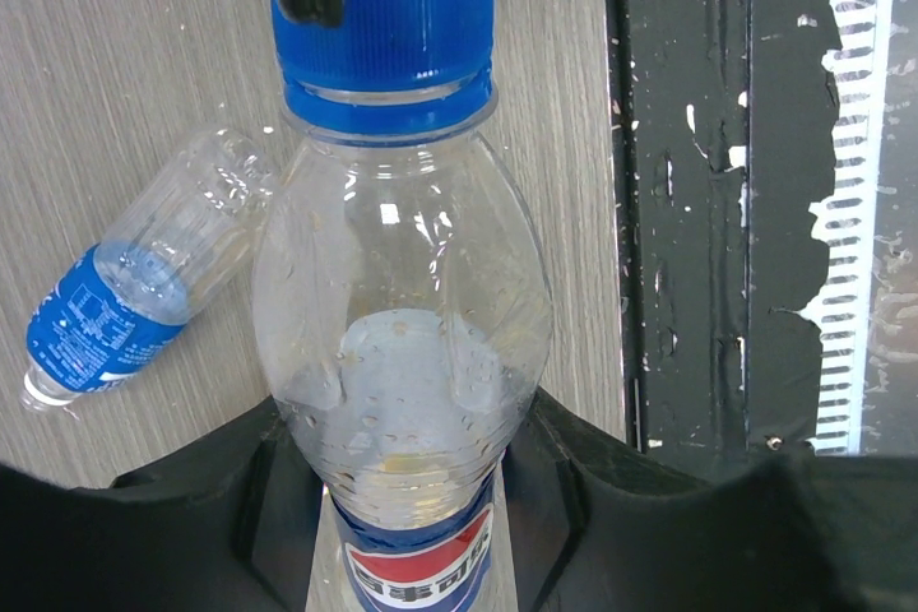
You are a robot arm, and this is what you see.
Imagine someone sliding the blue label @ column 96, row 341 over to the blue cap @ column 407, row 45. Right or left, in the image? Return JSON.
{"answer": "right"}

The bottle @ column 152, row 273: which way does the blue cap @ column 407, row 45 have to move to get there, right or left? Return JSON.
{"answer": "left"}

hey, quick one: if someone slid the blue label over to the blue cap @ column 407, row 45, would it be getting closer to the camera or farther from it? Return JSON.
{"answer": "closer"}

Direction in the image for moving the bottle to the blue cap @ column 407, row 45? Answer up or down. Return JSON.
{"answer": "up"}

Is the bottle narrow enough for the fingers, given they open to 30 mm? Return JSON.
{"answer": false}

